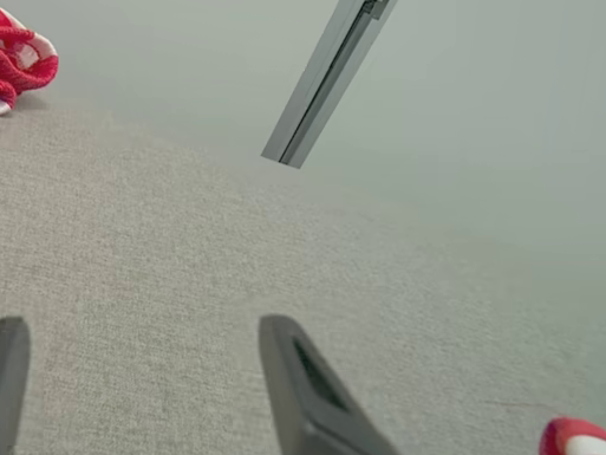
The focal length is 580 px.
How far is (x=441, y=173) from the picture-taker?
95.2 centimetres

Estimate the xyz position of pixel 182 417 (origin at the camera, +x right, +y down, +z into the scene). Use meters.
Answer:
(-0.043, 0.070, 0.207)

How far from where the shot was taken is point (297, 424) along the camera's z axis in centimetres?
8.1

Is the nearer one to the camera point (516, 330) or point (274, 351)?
point (274, 351)

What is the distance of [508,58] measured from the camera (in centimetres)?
87.9

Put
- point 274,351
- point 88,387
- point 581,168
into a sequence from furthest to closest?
point 581,168
point 88,387
point 274,351

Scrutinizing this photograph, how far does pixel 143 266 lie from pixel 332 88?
618 mm

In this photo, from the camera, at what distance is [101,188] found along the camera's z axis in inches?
12.27

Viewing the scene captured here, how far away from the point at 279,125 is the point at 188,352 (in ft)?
2.080

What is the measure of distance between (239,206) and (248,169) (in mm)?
84

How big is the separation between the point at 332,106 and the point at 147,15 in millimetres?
281

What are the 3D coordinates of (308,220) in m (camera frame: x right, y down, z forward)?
(0.003, -0.004, 0.411)

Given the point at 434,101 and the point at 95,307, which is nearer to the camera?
the point at 95,307

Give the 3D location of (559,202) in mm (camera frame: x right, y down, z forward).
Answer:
(390, -34, 1033)

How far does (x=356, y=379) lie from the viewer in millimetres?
277

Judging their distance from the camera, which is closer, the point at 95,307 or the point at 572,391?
the point at 95,307

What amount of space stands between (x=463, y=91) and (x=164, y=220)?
2.180 feet

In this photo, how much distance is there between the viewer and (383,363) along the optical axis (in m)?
0.300

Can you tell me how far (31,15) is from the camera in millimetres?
669

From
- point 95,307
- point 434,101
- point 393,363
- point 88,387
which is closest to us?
point 88,387

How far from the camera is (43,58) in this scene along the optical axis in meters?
0.382

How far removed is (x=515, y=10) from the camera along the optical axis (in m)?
0.846

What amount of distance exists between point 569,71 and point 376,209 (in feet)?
1.767
